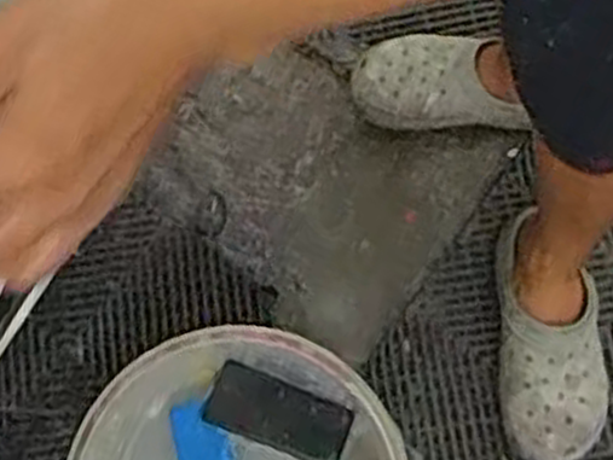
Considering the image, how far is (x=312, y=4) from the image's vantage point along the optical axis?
0.36 metres

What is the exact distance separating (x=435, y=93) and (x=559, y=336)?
1.055 ft

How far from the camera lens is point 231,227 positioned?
1.23m

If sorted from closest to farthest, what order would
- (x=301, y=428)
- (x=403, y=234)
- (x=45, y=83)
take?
(x=45, y=83) < (x=301, y=428) < (x=403, y=234)

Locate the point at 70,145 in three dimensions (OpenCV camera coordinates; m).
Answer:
(-0.091, -0.033, 0.369)

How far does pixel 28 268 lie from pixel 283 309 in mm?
806

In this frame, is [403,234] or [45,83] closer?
[45,83]

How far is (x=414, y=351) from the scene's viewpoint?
1189 mm

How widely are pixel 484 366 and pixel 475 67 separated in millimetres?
362

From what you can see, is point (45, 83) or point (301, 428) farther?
point (301, 428)

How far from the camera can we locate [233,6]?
0.36 meters

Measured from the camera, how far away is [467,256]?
1219 millimetres

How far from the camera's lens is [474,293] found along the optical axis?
1208 millimetres

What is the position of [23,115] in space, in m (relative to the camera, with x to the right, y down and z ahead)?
(-0.108, -0.044, 0.364)

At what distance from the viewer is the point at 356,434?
3.270 ft

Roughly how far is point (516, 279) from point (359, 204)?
224 mm

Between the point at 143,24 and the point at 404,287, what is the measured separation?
87.4cm

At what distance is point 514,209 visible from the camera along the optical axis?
121.0 cm

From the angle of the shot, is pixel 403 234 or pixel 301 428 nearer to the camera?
pixel 301 428

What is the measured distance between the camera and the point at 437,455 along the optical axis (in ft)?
3.80

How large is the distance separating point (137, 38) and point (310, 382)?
0.69m

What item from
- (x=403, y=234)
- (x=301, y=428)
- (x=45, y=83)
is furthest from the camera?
(x=403, y=234)

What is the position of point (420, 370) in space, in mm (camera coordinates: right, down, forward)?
(136, 167, 1183)
